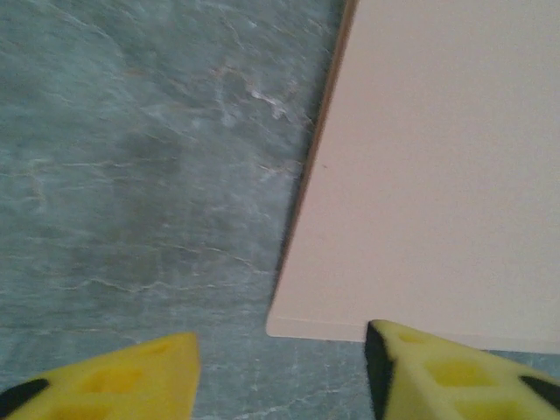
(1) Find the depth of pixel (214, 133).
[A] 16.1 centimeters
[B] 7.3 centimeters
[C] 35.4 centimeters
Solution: A
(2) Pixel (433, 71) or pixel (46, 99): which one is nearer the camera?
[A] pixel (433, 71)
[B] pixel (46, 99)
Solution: B
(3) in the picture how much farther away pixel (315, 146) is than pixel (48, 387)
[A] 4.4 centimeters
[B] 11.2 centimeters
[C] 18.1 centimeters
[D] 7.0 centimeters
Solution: B
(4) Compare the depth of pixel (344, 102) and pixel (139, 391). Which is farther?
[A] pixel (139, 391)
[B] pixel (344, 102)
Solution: B
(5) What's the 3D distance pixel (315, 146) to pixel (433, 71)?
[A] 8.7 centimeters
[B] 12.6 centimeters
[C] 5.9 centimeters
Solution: A
